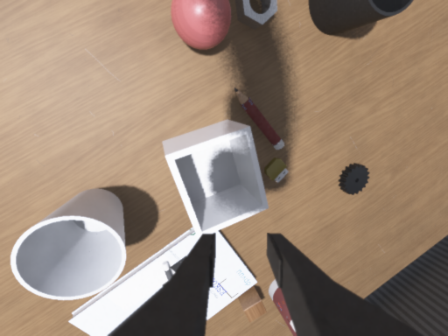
tool-frame up/down offset to the cup at pixel <73, 248> (inches; use signs: + is down): +1.8
remaining end effector advance to the block (inches): 7.2
finger-to-plug gap (inches): 7.2
the marker at pixel <259, 120> left/right from fingers (inches; use signs: + is right): +1.2
TCP approach offset of the ball (inches): 2.5
